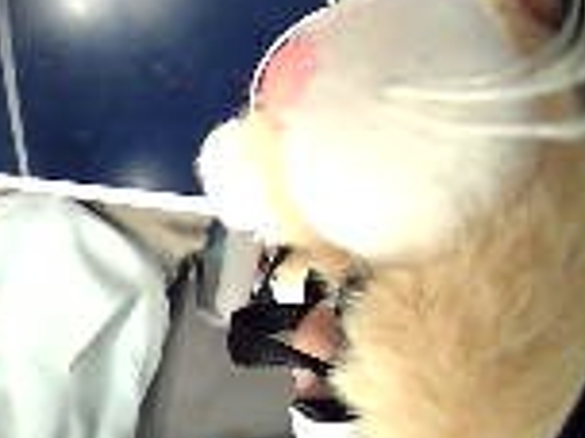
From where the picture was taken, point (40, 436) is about 209 mm away.
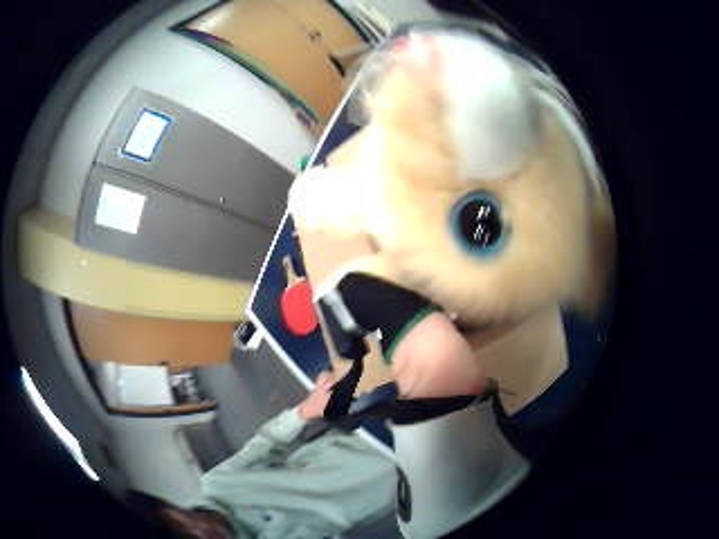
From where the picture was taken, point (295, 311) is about 468 mm away.
